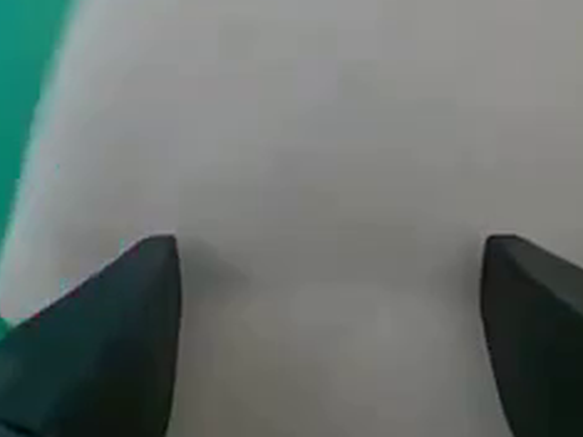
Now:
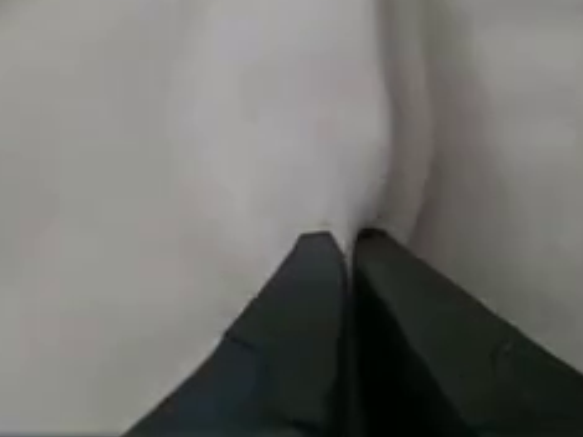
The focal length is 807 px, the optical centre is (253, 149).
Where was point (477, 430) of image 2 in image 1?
on the gripper
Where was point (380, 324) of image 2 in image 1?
on the gripper
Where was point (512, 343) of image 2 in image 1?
on the gripper
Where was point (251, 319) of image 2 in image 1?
on the gripper
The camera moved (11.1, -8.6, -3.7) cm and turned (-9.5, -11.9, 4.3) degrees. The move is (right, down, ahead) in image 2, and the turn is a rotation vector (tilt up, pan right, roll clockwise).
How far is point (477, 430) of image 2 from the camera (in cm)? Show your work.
Same point in image 1: it moves with the camera, so can't triangulate
Depth by eye ≈ 6.0 cm
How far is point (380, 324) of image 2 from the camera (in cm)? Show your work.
Same point in image 1: it moves with the camera, so can't triangulate
Depth by eye ≈ 8.4 cm
